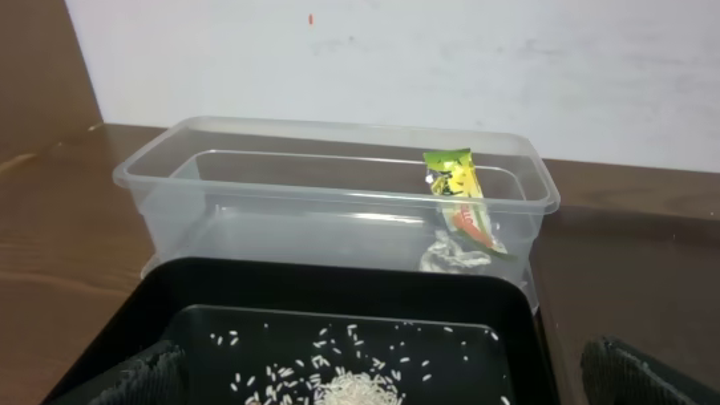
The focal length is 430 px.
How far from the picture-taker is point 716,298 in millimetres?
341

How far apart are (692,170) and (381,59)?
43.9 centimetres

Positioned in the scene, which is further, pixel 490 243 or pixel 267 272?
pixel 267 272

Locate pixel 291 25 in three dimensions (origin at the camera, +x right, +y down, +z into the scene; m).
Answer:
(-0.087, -0.226, 0.561)

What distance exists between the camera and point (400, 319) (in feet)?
1.071

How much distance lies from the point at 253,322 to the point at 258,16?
40.8 cm

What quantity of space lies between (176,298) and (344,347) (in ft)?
0.444

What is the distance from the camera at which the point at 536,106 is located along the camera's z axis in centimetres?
54.7

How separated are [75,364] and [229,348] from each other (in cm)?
9.1

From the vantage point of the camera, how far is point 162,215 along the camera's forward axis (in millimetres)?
343

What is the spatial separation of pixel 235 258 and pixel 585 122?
0.461m

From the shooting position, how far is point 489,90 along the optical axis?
0.549m

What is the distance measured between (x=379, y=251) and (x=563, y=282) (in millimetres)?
168

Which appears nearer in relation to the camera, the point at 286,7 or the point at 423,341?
the point at 423,341

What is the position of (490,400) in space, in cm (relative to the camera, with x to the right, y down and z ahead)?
(8.3, 12.6, 26.7)

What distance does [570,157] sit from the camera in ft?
1.874

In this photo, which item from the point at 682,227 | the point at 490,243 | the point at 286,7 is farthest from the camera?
the point at 286,7

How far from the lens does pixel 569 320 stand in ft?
1.061

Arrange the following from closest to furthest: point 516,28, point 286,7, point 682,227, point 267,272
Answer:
point 267,272, point 682,227, point 516,28, point 286,7

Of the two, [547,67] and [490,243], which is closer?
[490,243]

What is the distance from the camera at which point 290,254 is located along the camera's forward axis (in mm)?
345

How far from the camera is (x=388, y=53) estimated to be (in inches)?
21.66

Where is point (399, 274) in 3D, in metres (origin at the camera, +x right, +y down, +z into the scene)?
(0.029, 0.053, 0.314)
